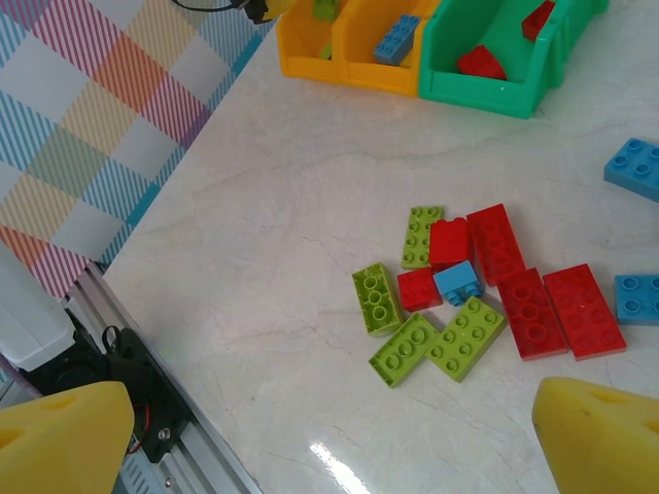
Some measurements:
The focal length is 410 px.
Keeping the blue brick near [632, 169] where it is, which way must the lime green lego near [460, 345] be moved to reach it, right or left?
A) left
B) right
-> B
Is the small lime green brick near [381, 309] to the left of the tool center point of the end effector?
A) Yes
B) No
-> B
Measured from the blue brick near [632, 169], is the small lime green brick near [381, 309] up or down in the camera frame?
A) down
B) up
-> A
